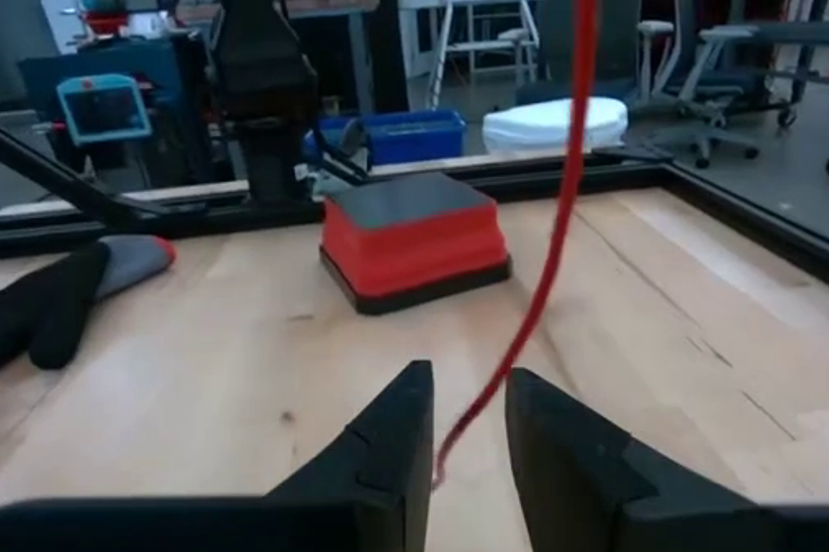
Please check if the red-and-black block at (413, 246)'s width goes beyond 5 cm. Return a boolean.
True
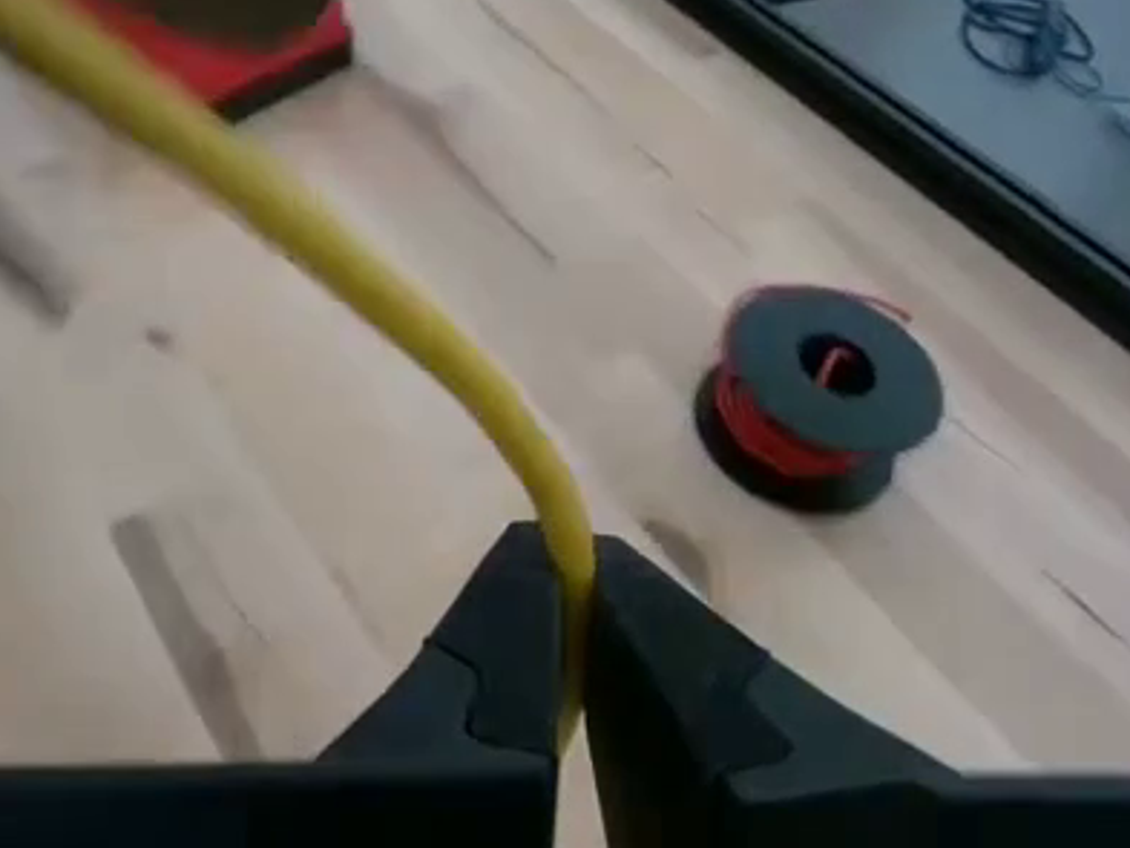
Please check if the black spool at (864, 418)'s width goes beyond 4 cm. Return a boolean.
True
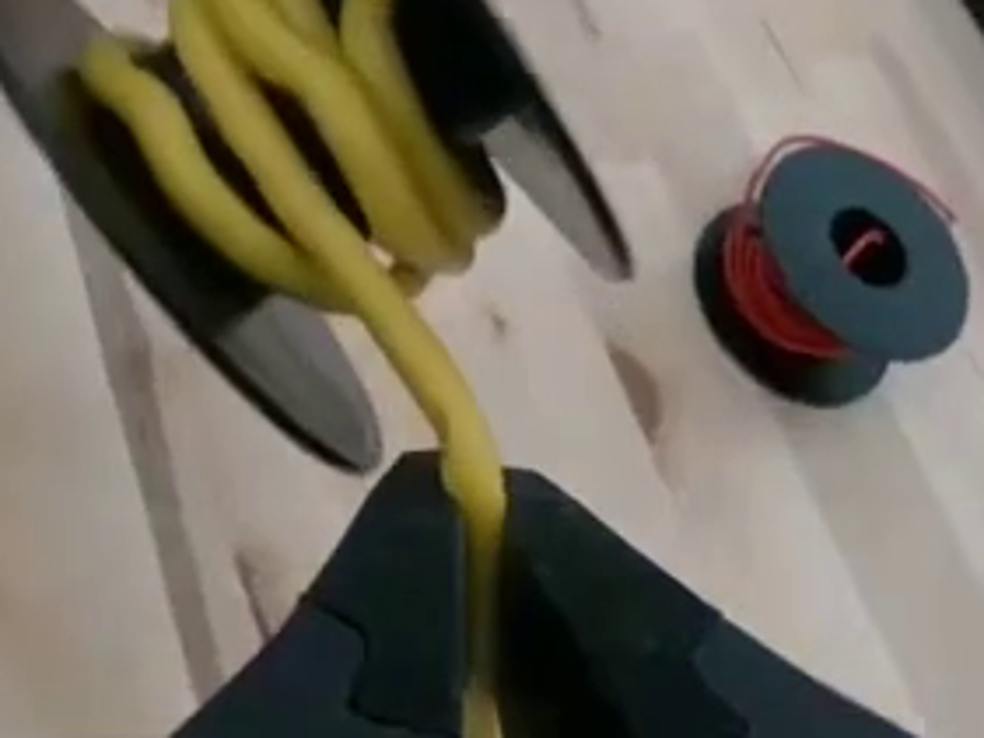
Please check if the spool at (828, 260)'s width goes beyond 20 cm. Return a boolean.
False
